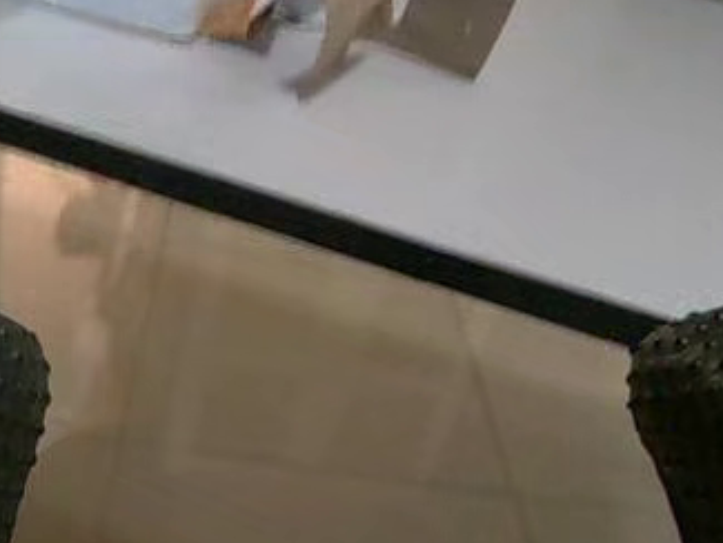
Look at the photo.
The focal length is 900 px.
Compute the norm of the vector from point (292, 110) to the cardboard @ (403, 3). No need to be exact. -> 12 centimeters
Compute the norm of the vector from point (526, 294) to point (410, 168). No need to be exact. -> 8 centimeters
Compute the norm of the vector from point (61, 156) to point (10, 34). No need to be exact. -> 10 centimeters
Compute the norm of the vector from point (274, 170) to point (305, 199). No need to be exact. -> 2 centimeters
